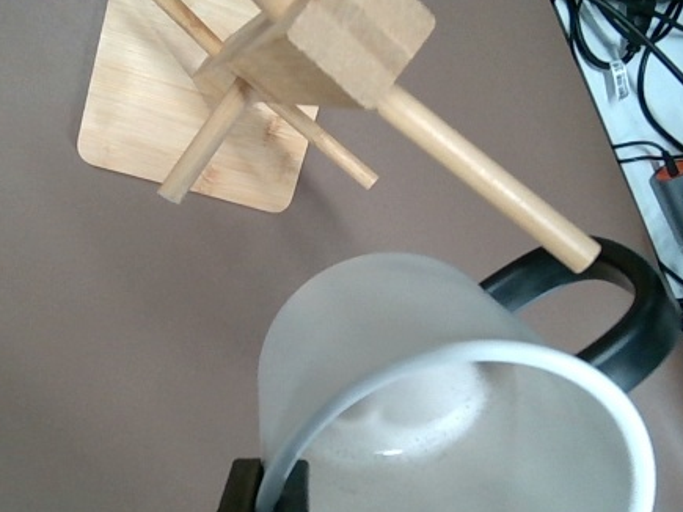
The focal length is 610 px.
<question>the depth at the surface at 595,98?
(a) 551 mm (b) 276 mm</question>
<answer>a</answer>
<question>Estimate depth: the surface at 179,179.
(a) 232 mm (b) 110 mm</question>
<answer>a</answer>
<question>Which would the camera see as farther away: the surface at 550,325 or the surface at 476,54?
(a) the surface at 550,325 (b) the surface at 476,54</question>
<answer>a</answer>
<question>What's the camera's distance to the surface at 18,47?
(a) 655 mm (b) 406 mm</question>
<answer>b</answer>
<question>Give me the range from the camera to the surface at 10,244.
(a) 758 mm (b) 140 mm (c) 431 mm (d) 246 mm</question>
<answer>c</answer>
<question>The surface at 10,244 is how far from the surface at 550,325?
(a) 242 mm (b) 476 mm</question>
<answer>b</answer>
